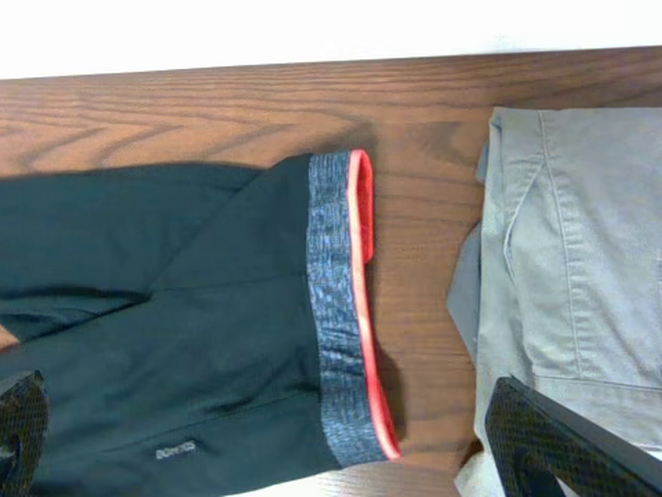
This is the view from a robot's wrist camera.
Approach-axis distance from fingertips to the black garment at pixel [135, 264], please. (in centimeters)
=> 31.9
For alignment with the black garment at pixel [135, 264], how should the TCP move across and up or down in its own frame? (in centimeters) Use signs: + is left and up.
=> +13.1, -12.7
